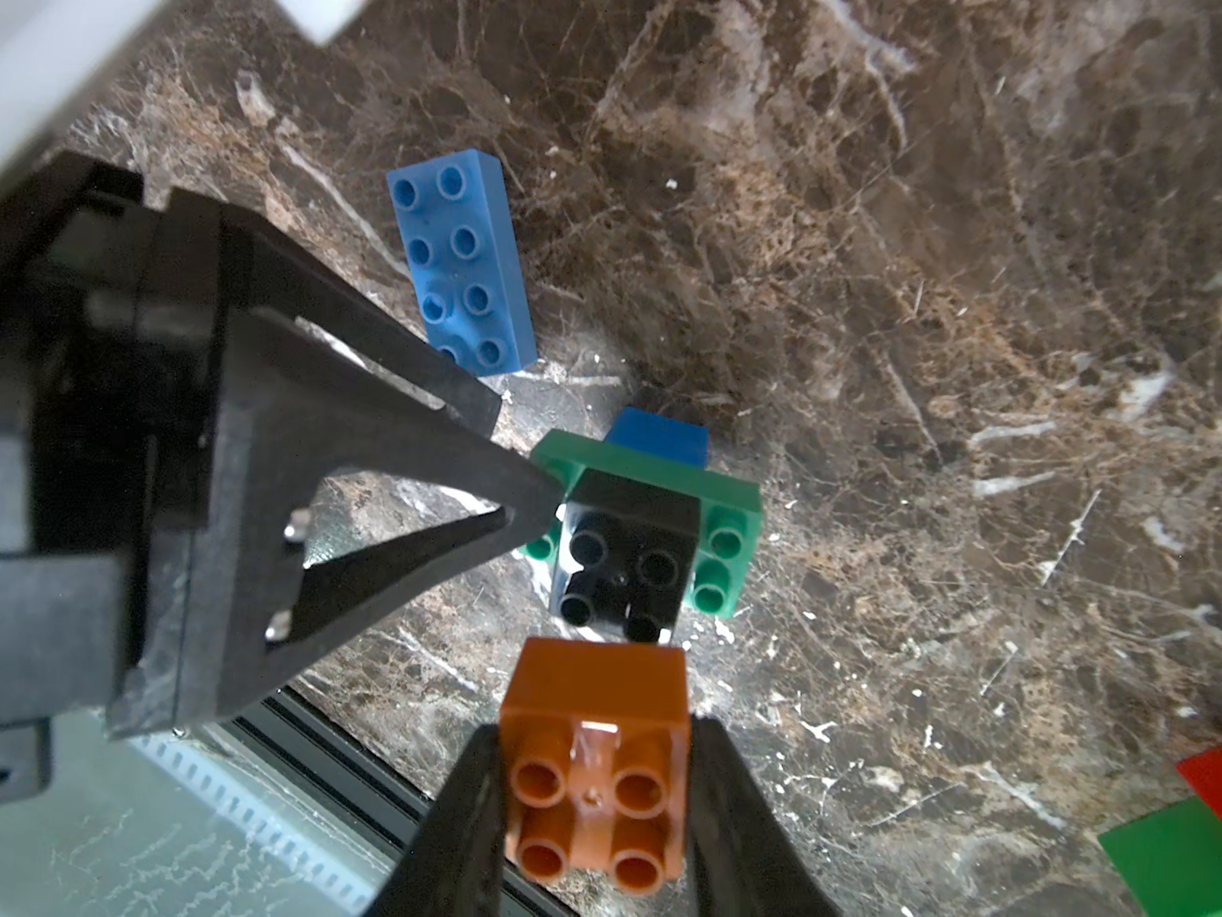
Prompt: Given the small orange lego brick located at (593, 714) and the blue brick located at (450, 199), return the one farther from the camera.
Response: blue brick

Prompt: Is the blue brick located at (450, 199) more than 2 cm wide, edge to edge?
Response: Yes.

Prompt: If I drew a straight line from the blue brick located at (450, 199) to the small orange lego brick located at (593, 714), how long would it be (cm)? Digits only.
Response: 14.1

